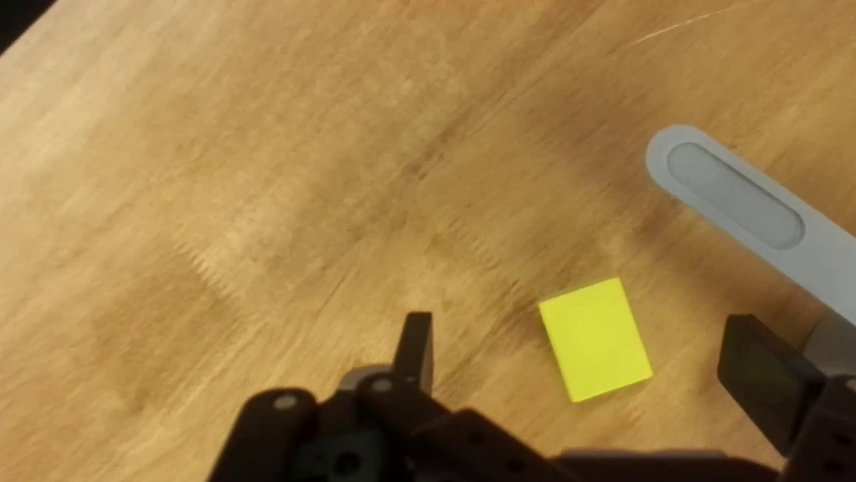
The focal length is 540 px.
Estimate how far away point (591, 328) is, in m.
0.175
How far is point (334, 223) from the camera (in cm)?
20.6
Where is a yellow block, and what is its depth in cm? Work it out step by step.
Location: (586, 316)
Edges: (578, 290), (612, 389)
Size in pixels = √((612 − 578)² + (389 − 290)²) = 105 px
Actual size ≈ 3.4 cm
Distance from the camera = focal length × actual size / size in pixels = 540 × 3.4 / 105 = 17.5 cm
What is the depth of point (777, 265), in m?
0.144
